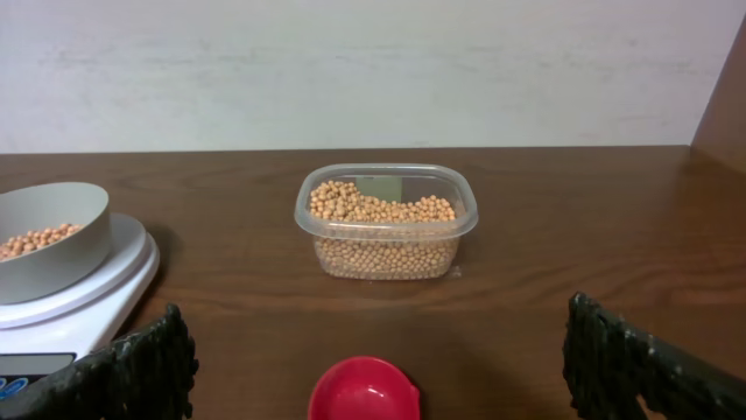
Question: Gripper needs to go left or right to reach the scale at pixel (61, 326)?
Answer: left

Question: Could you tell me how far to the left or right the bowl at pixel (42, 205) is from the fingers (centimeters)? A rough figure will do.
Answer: 29 centimeters to the left

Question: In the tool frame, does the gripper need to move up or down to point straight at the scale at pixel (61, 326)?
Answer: down

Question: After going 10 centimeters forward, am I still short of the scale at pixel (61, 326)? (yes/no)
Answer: yes

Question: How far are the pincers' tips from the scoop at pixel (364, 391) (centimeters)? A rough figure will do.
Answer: 16 centimeters

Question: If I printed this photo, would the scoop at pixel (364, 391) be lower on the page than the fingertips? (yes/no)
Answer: yes

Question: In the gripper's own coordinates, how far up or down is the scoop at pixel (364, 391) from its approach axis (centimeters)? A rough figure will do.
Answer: 13 centimeters down

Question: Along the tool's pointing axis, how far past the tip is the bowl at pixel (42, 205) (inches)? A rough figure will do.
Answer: 9 inches

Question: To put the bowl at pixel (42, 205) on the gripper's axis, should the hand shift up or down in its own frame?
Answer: down

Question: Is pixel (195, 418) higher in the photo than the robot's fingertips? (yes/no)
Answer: no

